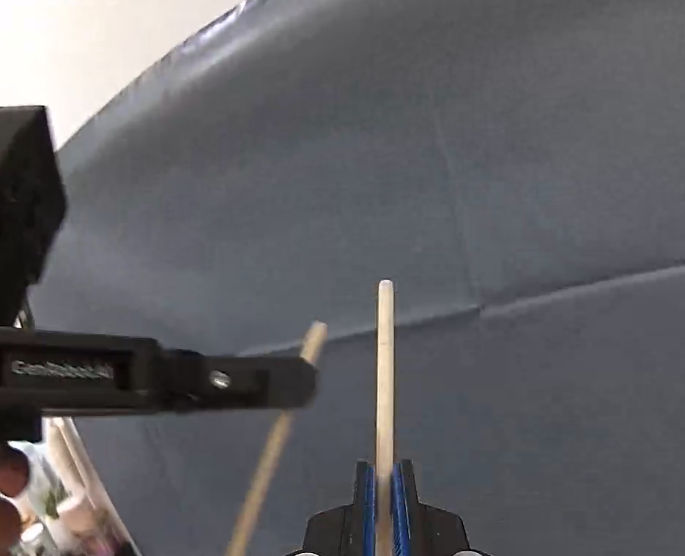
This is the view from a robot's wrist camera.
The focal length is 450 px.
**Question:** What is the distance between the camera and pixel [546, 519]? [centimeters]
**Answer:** 29.3cm

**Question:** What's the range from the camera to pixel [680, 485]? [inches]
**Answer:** 9.6in

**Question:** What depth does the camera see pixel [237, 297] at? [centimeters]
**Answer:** 37.5cm

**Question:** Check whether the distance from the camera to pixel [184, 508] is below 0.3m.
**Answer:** no

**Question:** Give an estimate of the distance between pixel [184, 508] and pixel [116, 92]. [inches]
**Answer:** 19.0in

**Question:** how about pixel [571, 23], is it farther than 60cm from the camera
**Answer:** no

